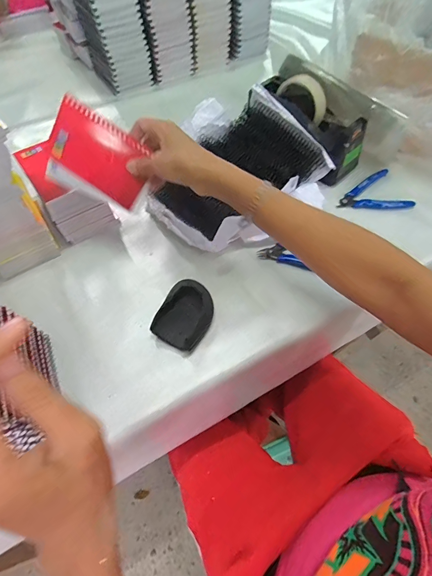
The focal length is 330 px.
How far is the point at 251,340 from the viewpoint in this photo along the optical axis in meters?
0.420

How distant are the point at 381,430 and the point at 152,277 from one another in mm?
388

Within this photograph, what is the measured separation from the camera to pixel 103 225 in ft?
1.714

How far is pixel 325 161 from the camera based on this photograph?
1.730ft

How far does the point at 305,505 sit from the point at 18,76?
99.4cm

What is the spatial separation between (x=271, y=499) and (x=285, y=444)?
15.0 centimetres

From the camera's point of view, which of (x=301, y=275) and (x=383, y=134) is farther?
(x=383, y=134)

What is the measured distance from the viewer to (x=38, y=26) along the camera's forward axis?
865 millimetres

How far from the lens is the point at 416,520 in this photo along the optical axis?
272 millimetres

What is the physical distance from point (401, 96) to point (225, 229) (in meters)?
0.321

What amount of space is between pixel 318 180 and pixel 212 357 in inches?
13.50

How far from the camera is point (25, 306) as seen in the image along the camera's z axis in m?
0.440

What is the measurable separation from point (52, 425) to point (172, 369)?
0.237 metres

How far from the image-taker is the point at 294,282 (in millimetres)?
461

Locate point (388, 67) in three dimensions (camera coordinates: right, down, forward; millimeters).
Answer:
(241, -308, 465)

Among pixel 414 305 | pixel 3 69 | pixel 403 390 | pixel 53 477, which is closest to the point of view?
pixel 53 477

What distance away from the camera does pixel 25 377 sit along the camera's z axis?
6.63 inches

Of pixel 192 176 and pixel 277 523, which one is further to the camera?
pixel 277 523

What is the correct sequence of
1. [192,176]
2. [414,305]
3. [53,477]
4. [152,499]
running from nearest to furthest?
1. [53,477]
2. [414,305]
3. [192,176]
4. [152,499]

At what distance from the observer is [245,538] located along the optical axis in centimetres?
43.3

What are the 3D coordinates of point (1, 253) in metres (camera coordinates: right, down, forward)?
(-0.284, -0.046, 0.442)

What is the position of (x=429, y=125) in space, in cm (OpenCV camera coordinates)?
(31.3, -23.8, 48.8)
